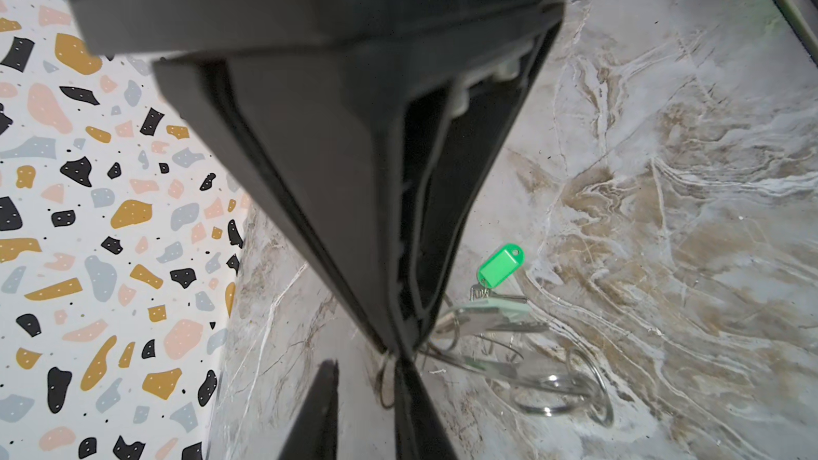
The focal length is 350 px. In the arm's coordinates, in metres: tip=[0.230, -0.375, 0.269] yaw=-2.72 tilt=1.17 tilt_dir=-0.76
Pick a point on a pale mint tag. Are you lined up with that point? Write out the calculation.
Pale mint tag: pixel (506, 305)
Going straight down, the gripper lands at: (584, 401)
Offset right in the picture: about -0.042 m
Offset up in the picture: about 0.073 m
Picture right, in the arm's axes = (cos(yaw), sin(yaw)) = (cos(-2.72), sin(-2.72)) = (-0.912, -0.409)
Picture up, in the arm's axes = (-sin(yaw), cos(yaw)) = (0.409, -0.912)
Move = offset right * picture right + offset up * picture up = -0.042 * (-0.912, -0.409) + 0.073 * (0.409, -0.912) = (0.068, -0.049) m
Target = tip + move = (0.230, -0.375) + (0.068, -0.049) = (0.298, -0.424) m
Length of the move = sqrt(0.068^2 + (-0.049)^2) = 0.084 m
Lined up (within 0.02 m)? 0.084 >= 0.02, so no
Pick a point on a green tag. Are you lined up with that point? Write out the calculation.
Green tag: pixel (501, 266)
Going straight down, the gripper lands at: (584, 401)
Offset right in the picture: about -0.038 m
Offset up in the picture: about 0.105 m
Picture right, in the arm's axes = (cos(yaw), sin(yaw)) = (cos(-2.72), sin(-2.72)) = (-0.912, -0.409)
Picture up, in the arm's axes = (-sin(yaw), cos(yaw)) = (0.409, -0.912)
Move = offset right * picture right + offset up * picture up = -0.038 * (-0.912, -0.409) + 0.105 * (0.409, -0.912) = (0.078, -0.080) m
Target = tip + move = (0.230, -0.375) + (0.078, -0.080) = (0.308, -0.455) m
Length of the move = sqrt(0.078^2 + (-0.080)^2) = 0.112 m
Lined up (within 0.02 m)? 0.112 >= 0.02, so no
